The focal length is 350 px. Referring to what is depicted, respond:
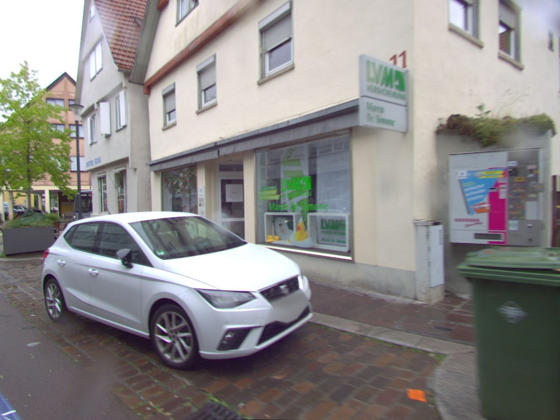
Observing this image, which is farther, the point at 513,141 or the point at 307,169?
the point at 307,169

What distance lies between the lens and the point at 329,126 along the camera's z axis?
5.91 meters

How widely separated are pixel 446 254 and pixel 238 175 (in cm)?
631

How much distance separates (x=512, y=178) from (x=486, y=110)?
2.15 m

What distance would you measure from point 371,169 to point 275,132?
225 cm

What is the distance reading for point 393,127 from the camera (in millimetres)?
5101

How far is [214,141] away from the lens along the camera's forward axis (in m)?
9.17

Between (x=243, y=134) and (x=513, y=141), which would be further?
(x=243, y=134)

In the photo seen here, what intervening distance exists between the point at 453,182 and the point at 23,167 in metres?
13.0

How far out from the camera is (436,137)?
525 centimetres

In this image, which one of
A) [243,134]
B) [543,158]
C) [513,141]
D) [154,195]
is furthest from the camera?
[154,195]

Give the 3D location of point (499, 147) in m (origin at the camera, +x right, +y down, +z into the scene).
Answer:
(2.97, -0.83, 4.95)

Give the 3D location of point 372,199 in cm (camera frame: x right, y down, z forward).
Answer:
(141, -16, 550)

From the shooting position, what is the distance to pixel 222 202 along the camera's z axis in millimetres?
9933

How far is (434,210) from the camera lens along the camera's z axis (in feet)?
17.2

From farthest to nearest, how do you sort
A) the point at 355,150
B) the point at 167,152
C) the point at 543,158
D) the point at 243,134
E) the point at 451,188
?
the point at 167,152
the point at 243,134
the point at 355,150
the point at 451,188
the point at 543,158

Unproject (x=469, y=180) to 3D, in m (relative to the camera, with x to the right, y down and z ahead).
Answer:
(2.53, -0.39, 4.87)

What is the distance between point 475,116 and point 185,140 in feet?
26.1

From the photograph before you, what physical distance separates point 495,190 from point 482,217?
14.7 inches

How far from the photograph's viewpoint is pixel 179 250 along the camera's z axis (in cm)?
514

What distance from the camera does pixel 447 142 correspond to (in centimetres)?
526

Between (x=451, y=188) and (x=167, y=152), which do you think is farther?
(x=167, y=152)

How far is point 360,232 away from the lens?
5.70m
